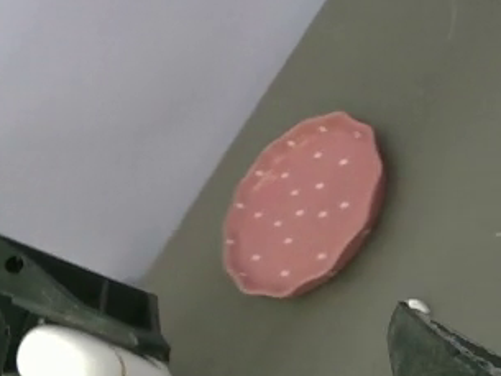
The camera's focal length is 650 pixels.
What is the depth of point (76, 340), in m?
0.212
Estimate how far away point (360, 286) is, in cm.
54.3
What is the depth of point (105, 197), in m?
0.827
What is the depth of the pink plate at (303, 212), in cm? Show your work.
Physical size ~ 19.3 cm
Edges: (245, 293), (363, 125)
Apparent size = sqrt((363 - 245)**2 + (293 - 125)**2) = 205 px
Distance = focal length * physical size / apparent size = 650 * 19.3 / 205 = 61.2 cm
